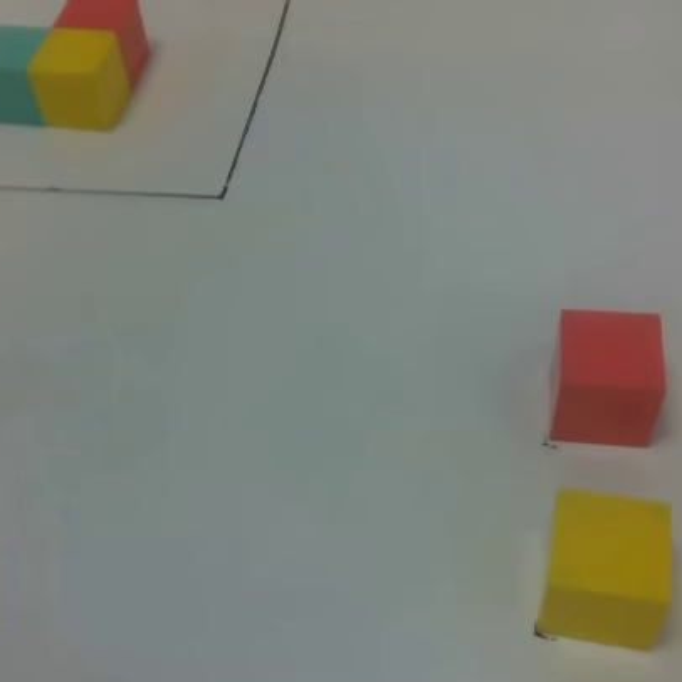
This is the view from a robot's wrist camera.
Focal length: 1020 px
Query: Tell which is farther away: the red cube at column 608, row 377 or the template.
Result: the template
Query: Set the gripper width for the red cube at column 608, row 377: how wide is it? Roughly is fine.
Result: 0.04 m
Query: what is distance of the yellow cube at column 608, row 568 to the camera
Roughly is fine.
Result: 0.35 m
